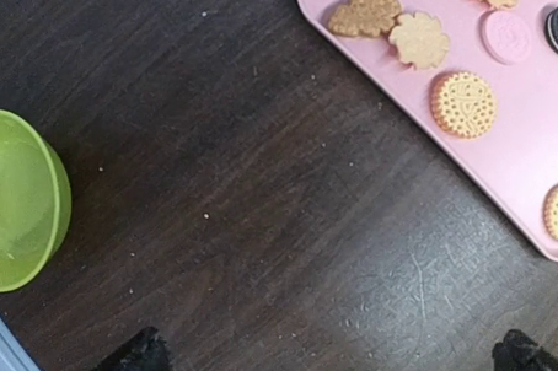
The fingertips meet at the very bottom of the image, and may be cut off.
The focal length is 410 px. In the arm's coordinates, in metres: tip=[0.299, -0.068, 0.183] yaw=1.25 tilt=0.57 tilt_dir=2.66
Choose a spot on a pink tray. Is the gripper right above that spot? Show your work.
Pink tray: pixel (545, 143)
Going straight down, the gripper lands at: (304, 260)
Error right in the image ≈ 0.187 m
Error up in the image ≈ 0.082 m
Image right, in the arm's axes = (cos(yaw), sin(yaw)) = (cos(1.25), sin(1.25)) = (0.315, 0.949)
Image up, in the arm's axes = (-sin(yaw), cos(yaw)) = (-0.949, 0.315)
Move = error right × image right + error up × image up = 0.187 × (0.315, 0.949) + 0.082 × (-0.949, 0.315) = (-0.019, 0.203) m
New position = tip + move = (0.299, -0.068) + (-0.019, 0.203) = (0.280, 0.135) m
Distance to move = √((-0.019)² + 0.203²) = 0.204 m
Lined up (within 0.02 m)? 0.204 ≥ 0.02, so no
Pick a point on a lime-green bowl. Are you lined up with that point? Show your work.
Lime-green bowl: pixel (1, 193)
Going straight down, the gripper lands at: (304, 260)
Error right in the image ≈ -0.220 m
Error up in the image ≈ 0.035 m
Image right, in the arm's axes = (cos(yaw), sin(yaw)) = (cos(1.25), sin(1.25)) = (0.315, 0.949)
Image up, in the arm's axes = (-sin(yaw), cos(yaw)) = (-0.949, 0.315)
Move = error right × image right + error up × image up = -0.220 × (0.315, 0.949) + 0.035 × (-0.949, 0.315) = (-0.103, -0.198) m
New position = tip + move = (0.299, -0.068) + (-0.103, -0.198) = (0.196, -0.266) m
Distance to move = √((-0.103)² + (-0.198)²) = 0.223 m
Lined up (within 0.02 m)? 0.223 ≥ 0.02, so no
